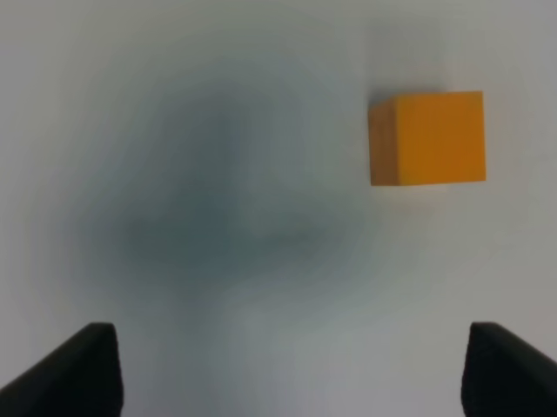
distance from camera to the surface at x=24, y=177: 0.257 m.
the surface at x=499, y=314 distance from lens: 0.297 m.
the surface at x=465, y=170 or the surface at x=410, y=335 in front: The surface at x=465, y=170.
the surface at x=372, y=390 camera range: 0.285 m.
